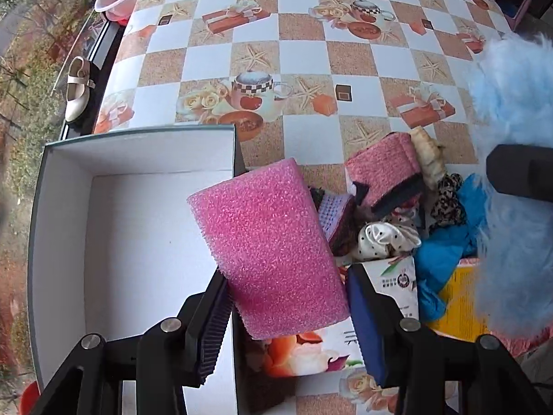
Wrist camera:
What width must the gripper clear to close on the pink foam sponge?
Answer: about 1.6 inches
How far is the white box near column 119, row 252 from the blue cloth near column 440, row 252?
Answer: about 12.8 inches
I'd like the distance from the camera to the blue cloth near column 440, row 252.
Answer: about 8.6 inches
What's the distance to the pink foam sponge from the camera position?
Answer: about 4.0 inches
